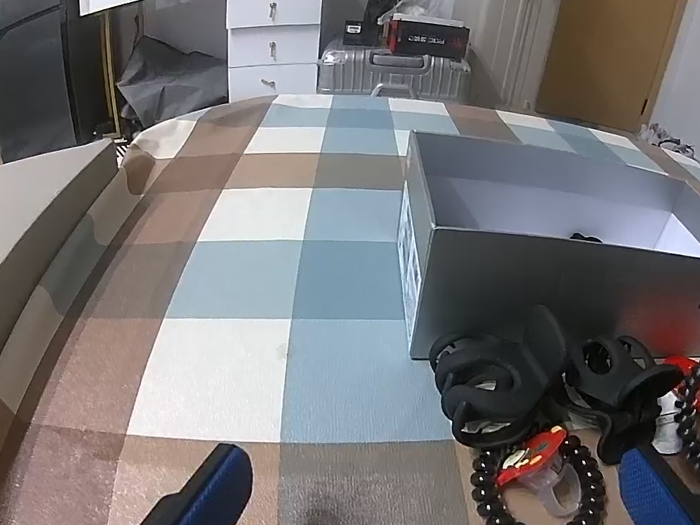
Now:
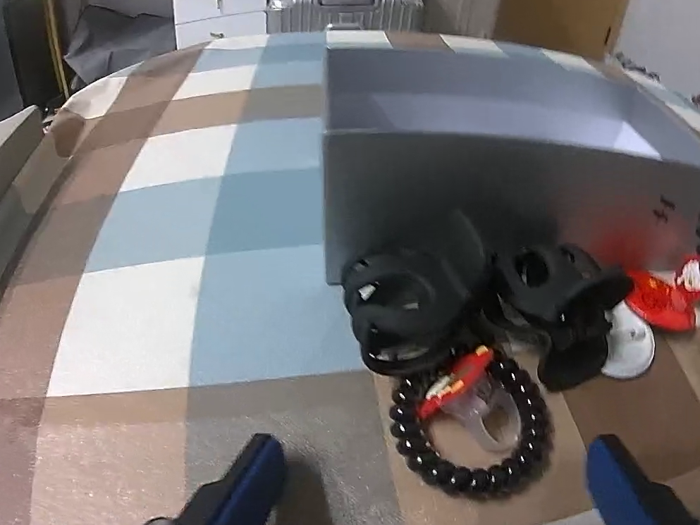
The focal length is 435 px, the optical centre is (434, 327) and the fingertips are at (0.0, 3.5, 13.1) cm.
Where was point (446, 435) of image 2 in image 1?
[519, 501]
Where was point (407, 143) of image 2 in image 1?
[498, 241]
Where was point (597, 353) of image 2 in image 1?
[648, 433]
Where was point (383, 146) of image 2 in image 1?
[478, 243]
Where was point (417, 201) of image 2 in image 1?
[504, 294]
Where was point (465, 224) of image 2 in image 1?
[549, 320]
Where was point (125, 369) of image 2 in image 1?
[213, 419]
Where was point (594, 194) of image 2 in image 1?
[650, 290]
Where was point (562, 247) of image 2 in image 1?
[620, 338]
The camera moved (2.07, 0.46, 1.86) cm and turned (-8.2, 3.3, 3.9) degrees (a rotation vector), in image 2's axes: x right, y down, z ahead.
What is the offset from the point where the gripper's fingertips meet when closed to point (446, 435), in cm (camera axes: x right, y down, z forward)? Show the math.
In image 1: (519, 501)
Lens distortion: too large to triangulate
Estimated depth ≈ 13.3 cm
Right of the camera = (x − centre x) × depth / focal length = (446 − 434) × 13.3 / 435 = 0.4 cm
Down from the camera = (y − centre y) × depth / focal length = (435 − 327) × 13.3 / 435 = 3.3 cm
Offset = (right, down, depth) − fingertips = (0.4, 3.3, 13.3) − (0.0, 3.5, 13.1) = (0.4, -0.2, 0.2) cm
Between the fingers? yes
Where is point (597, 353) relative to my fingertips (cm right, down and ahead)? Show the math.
In image 1: (648, 433)
Lens distortion: too large to triangulate
Estimated depth ≈ 14.6 cm
Right of the camera ≈ 5.7 cm
Down from the camera ≈ 0.9 cm
Offset = (right, down, depth) − fingertips = (5.7, 0.9, 14.6) − (0.0, 3.5, 13.1) = (5.7, -2.6, 1.5) cm
Between the fingers? no
